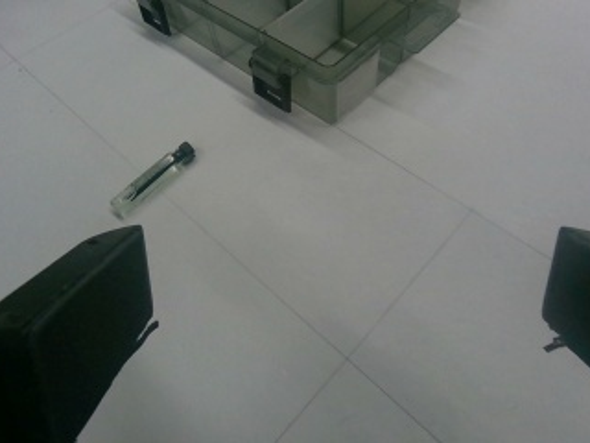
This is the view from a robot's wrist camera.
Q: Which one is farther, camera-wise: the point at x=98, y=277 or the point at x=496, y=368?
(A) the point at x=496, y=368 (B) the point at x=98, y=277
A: A
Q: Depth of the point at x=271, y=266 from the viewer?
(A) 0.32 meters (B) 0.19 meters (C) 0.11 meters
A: B
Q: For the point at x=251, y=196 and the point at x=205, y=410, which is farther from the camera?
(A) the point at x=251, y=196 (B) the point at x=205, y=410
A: A
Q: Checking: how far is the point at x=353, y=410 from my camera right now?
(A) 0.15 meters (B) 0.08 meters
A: A
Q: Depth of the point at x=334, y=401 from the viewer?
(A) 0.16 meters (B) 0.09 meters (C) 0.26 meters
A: A
